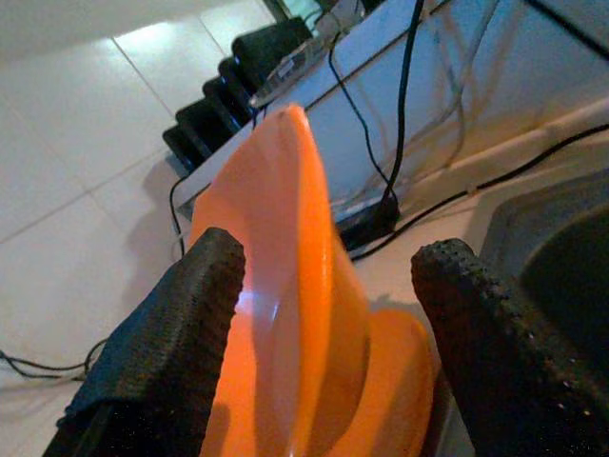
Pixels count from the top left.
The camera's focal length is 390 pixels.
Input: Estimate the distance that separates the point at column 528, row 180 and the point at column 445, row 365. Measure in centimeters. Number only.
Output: 37.6
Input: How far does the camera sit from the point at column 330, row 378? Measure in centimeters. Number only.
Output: 8.9
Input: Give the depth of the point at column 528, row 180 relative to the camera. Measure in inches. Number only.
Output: 15.6
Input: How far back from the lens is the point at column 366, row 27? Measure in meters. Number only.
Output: 0.407
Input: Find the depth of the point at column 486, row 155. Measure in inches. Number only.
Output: 17.2
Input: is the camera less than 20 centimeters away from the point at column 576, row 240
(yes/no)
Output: no
